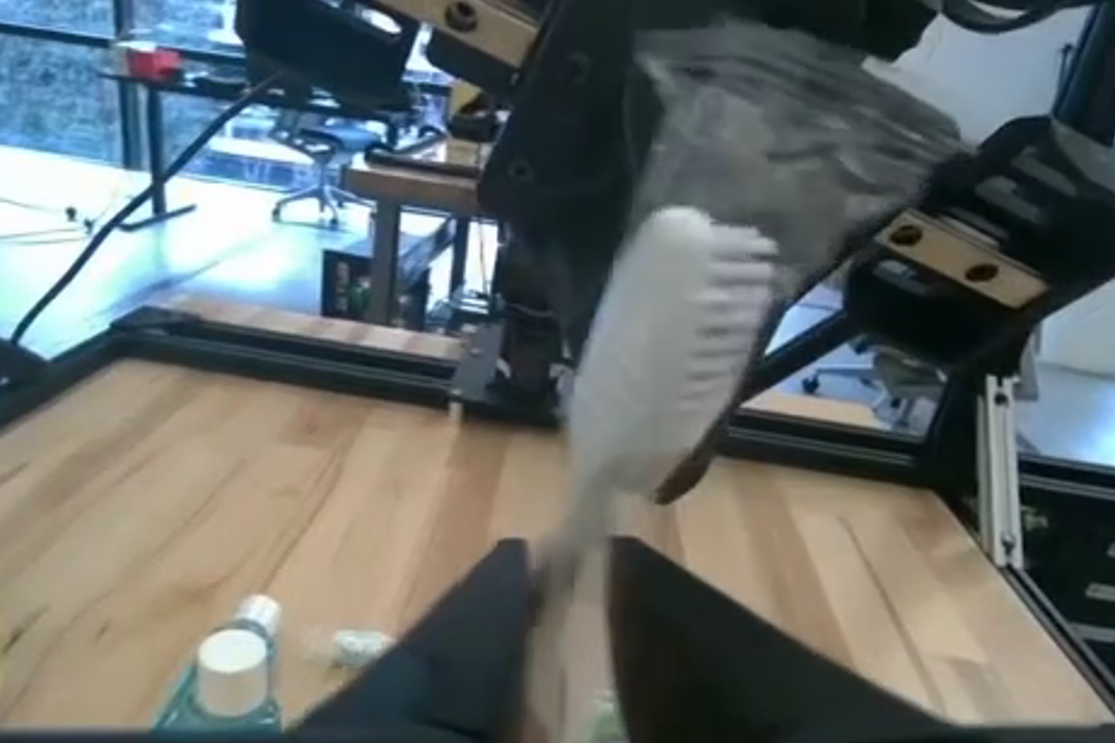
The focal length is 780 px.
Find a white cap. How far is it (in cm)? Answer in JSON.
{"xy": [232, 652], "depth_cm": 26.7}
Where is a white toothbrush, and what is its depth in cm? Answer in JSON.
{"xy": [681, 314], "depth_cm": 10.9}
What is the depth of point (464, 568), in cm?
47.8
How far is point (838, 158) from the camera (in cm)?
12.9
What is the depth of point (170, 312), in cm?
76.2
